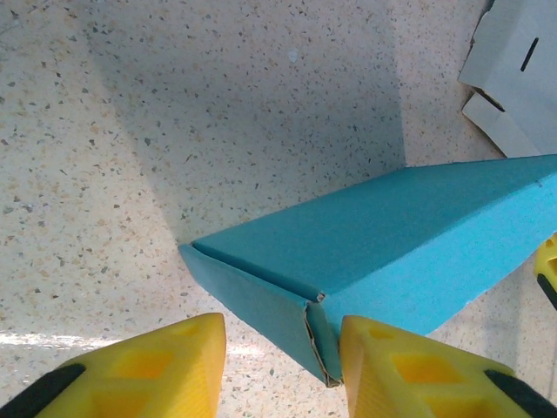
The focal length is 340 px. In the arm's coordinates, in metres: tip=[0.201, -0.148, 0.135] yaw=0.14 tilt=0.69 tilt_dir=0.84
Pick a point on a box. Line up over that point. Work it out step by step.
Box: at (392, 226)
Where the gripper would land: (170, 258)
Error right in the image ≈ 0.063 m
Error up in the image ≈ 0.024 m
Image right, in the arm's axes = (cos(yaw), sin(yaw)) = (cos(0.14), sin(0.14)) = (0.990, 0.140)
Image up, in the arm's axes = (-sin(yaw), cos(yaw)) = (-0.140, 0.990)
Move = error right × image right + error up × image up = 0.063 × (0.990, 0.140) + 0.024 × (-0.140, 0.990) = (0.059, 0.033) m
Target = tip + move = (0.201, -0.148) + (0.059, 0.033) = (0.260, -0.115) m
Length of the move = √(0.059² + 0.033²) = 0.068 m
Lined up before the move (within 0.02 m)? 0.068 ≥ 0.02, so no
